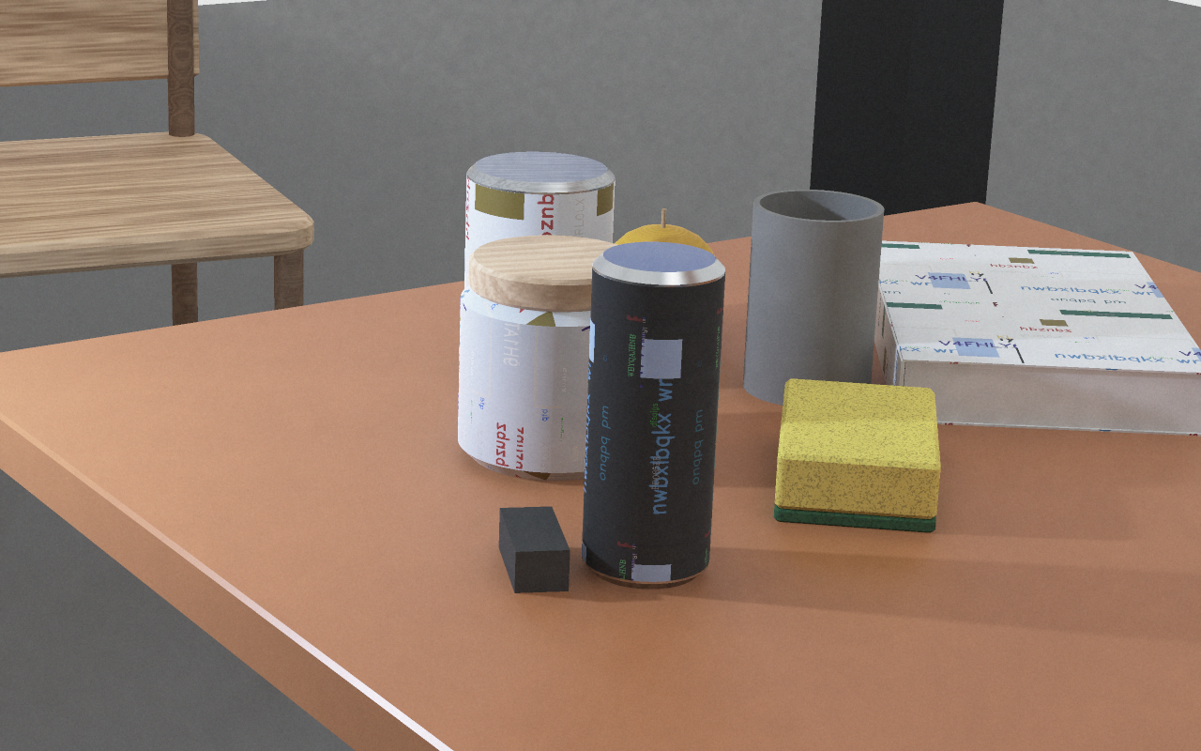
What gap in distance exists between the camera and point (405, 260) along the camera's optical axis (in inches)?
151.30

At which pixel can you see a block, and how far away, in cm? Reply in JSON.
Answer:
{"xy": [534, 549], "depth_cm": 96.4}

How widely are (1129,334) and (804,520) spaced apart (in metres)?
0.268

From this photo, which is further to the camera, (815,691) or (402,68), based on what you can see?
(402,68)

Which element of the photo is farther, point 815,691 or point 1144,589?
point 1144,589

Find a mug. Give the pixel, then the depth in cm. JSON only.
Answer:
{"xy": [812, 289], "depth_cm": 117.9}

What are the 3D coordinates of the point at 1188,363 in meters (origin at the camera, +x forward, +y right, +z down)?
(1.183, 0.290, -0.006)

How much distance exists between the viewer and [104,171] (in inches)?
95.34

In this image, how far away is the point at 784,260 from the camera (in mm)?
1179

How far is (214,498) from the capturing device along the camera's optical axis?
3.452ft

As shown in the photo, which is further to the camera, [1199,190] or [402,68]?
[402,68]

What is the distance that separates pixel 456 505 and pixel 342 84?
13.707 feet

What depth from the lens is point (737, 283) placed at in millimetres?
1408

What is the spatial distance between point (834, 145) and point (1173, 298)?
50.38 inches

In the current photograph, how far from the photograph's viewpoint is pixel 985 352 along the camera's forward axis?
1189mm

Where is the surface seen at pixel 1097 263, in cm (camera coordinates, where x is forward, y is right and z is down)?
(135.7, 28.1, -6.3)

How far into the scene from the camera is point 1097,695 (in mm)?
897

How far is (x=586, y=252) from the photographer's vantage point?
3.622ft

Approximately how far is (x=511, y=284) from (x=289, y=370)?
0.206 meters
